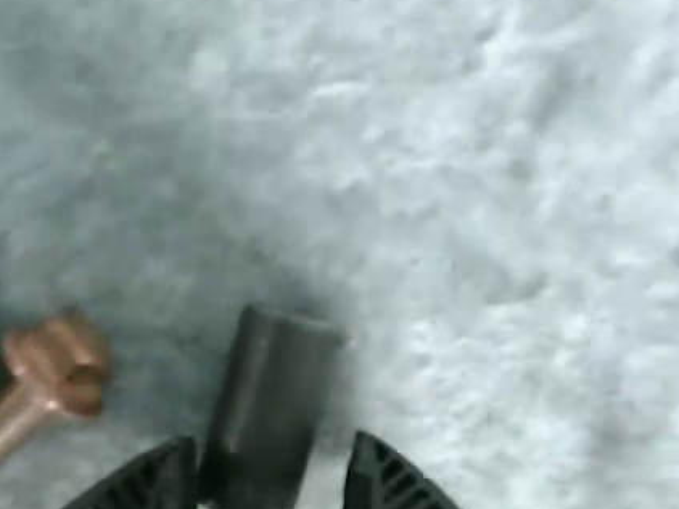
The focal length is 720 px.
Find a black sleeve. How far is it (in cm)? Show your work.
Position in the image: (269, 397)
Endpoints: (216, 403), (316, 431)
Size in pixels = √((316 − 216)² + (431 − 403)²) = 104 px
Actual size ≈ 1.7 cm
Distance = focal length × actual size ÷ size in pixels = 720 × 1.7 ÷ 104 = 11.8 cm
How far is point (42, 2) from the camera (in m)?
0.128
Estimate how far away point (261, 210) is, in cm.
12.8
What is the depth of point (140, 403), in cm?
12.9
